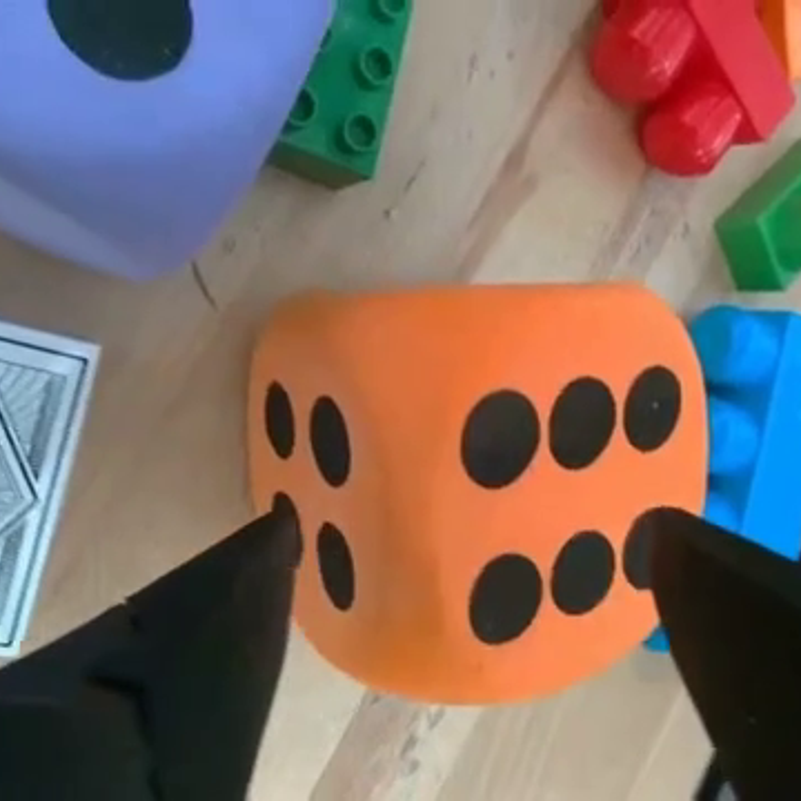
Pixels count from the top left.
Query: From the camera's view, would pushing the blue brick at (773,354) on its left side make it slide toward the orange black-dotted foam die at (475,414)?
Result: No.
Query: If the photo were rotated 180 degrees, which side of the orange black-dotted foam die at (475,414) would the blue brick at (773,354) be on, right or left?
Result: Left.
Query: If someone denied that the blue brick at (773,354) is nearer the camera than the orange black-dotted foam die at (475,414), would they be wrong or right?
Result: Right.
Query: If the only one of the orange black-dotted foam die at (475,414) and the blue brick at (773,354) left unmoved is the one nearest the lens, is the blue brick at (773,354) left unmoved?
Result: No.
